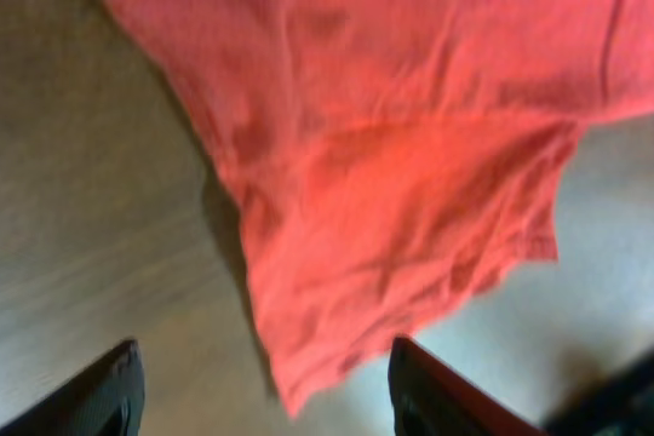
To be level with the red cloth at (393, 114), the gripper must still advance 98 mm.
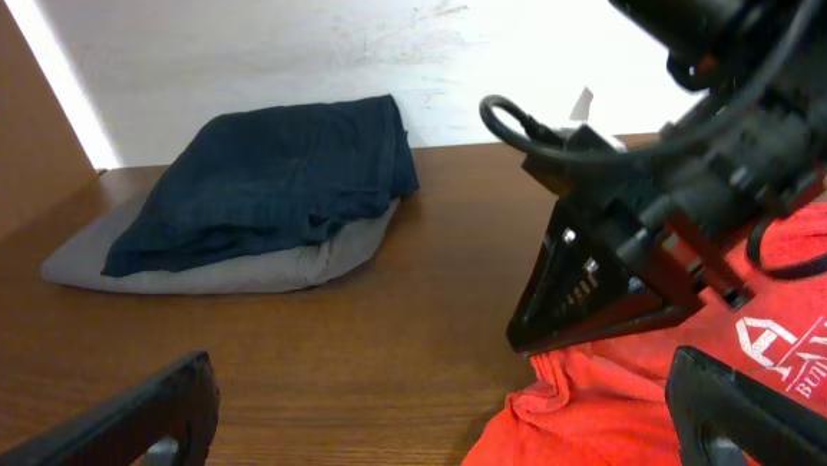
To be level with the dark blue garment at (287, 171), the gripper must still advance 367 mm.
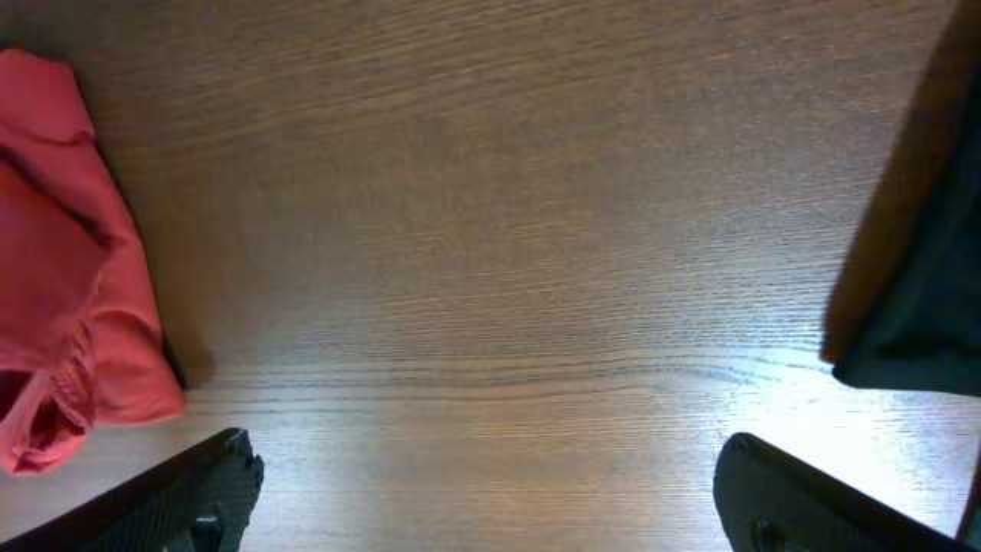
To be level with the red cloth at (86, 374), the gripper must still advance 173 mm.
